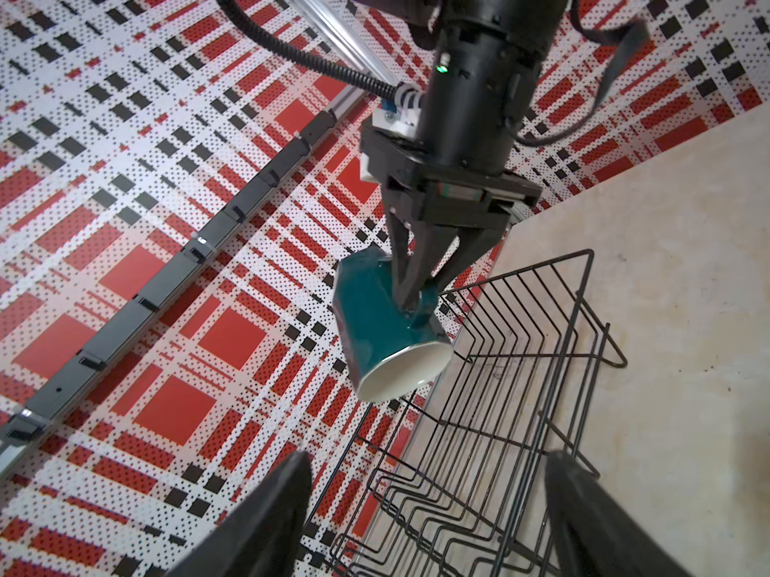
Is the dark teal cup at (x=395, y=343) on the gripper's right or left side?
left
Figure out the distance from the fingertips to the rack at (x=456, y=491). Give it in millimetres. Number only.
387
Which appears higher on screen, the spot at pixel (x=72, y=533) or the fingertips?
the fingertips
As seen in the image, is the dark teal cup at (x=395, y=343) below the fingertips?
no
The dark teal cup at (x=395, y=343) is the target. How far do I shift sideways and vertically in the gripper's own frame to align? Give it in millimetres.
19 to the left, then 49 down
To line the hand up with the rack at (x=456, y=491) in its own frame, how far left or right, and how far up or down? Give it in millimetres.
42 to the right, then 326 down
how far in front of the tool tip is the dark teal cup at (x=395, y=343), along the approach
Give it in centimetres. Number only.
12.7
